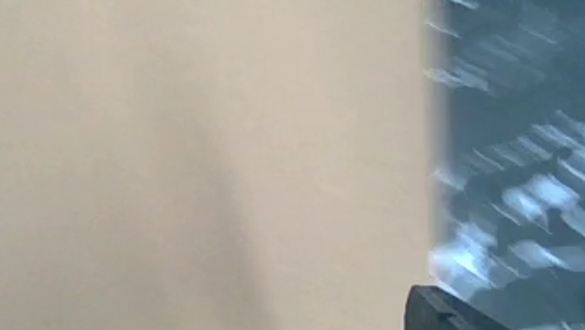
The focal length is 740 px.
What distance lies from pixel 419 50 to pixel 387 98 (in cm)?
2.3

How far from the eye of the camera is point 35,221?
27.6 centimetres

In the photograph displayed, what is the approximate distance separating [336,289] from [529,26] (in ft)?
0.57

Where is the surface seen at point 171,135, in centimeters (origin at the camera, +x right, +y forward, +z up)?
(-4.7, 28.6, 1.1)

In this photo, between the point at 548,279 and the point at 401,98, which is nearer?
the point at 401,98

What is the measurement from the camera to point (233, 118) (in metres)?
0.29

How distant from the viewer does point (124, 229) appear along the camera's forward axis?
0.921ft

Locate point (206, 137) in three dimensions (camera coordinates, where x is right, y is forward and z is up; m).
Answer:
(-0.034, 0.288, 0.010)

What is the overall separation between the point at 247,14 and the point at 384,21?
5.4cm

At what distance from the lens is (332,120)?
29.5cm

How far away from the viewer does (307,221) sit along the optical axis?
290 mm

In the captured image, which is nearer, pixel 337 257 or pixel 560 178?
pixel 337 257

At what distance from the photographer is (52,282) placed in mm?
275

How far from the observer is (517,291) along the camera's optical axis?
0.36m

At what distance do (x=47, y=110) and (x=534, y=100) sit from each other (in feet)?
0.76

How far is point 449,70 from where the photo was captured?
369 millimetres

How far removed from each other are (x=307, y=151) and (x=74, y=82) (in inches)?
3.69

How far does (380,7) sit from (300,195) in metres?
0.08

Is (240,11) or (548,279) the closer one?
(240,11)

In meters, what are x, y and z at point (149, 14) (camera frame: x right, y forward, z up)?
(-0.056, 0.289, 0.058)

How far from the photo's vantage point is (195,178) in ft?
0.94
